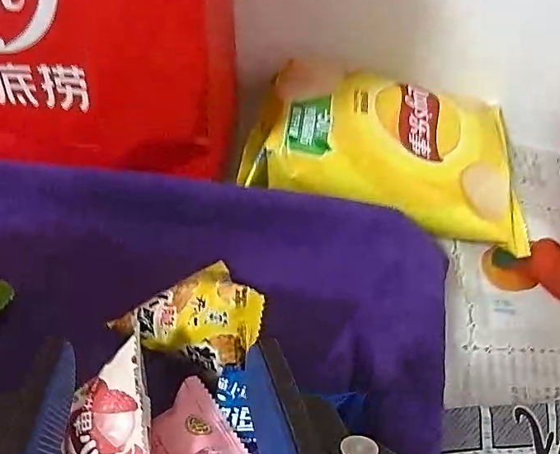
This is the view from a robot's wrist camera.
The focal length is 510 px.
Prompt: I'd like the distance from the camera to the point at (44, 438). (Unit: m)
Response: Around 0.078 metres.

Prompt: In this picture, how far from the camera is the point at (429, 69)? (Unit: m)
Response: Around 0.344 metres.

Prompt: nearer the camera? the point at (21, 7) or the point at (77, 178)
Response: The point at (21, 7).

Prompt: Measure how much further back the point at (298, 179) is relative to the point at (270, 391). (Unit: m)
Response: Around 0.190 metres.

